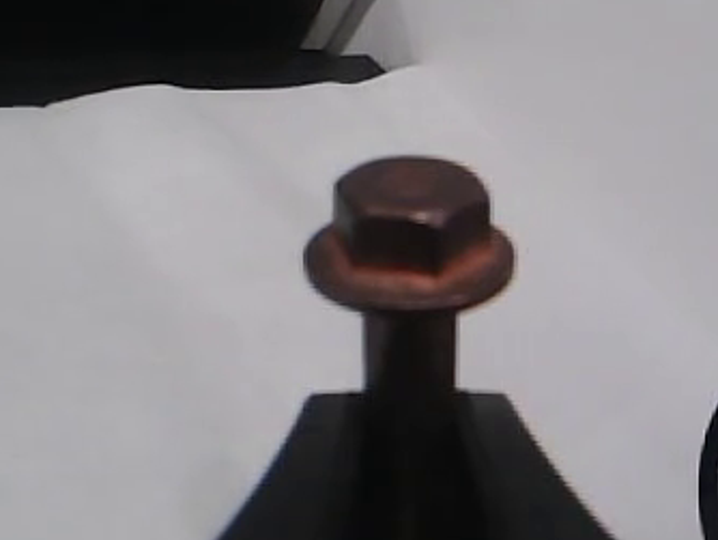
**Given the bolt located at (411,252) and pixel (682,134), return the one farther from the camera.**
pixel (682,134)

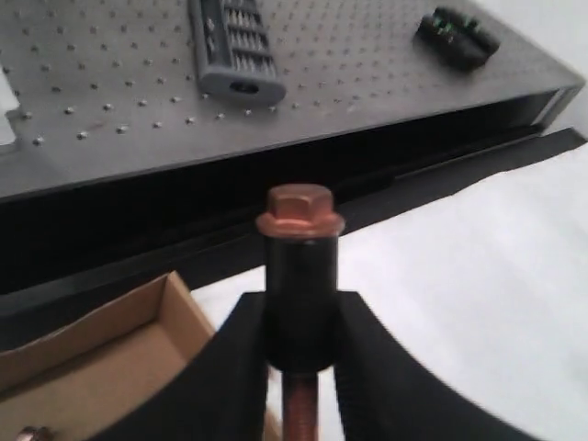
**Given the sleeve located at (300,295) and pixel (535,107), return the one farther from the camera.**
pixel (535,107)

